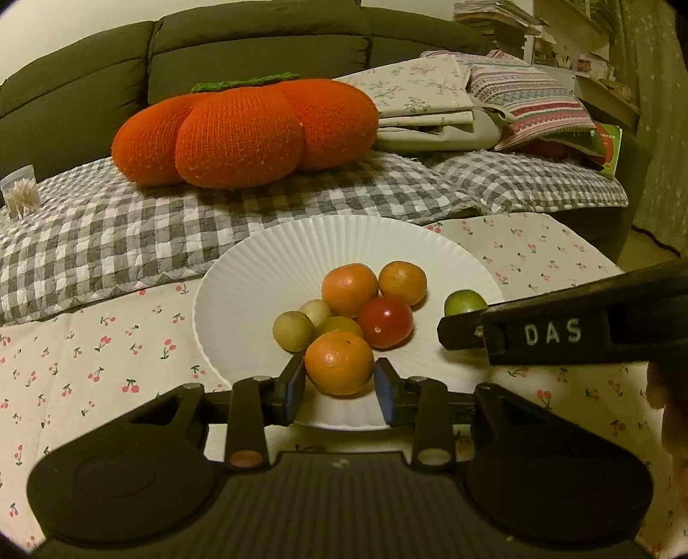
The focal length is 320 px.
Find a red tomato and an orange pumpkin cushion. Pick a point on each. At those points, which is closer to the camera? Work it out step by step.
Red tomato: at (386, 321), depth: about 19.9 cm
Orange pumpkin cushion: at (241, 129), depth: about 25.7 cm
Depths: 19.9 < 25.7
Closer: red tomato
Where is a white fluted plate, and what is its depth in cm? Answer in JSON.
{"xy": [267, 267], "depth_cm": 25.1}
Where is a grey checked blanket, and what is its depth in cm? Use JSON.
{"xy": [129, 232], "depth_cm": 26.2}
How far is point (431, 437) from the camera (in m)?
0.068
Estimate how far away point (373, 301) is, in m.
0.209
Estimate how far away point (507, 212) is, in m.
0.370
